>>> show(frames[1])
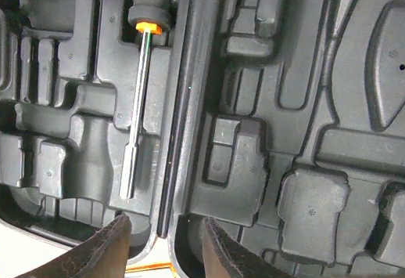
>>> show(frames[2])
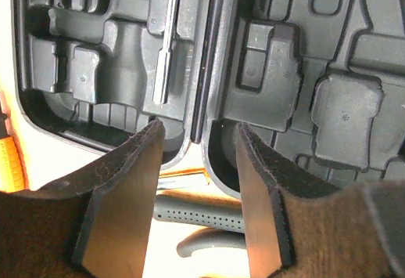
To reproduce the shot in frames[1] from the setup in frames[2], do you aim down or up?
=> up
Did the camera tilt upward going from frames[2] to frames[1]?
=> yes
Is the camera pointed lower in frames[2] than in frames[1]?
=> yes
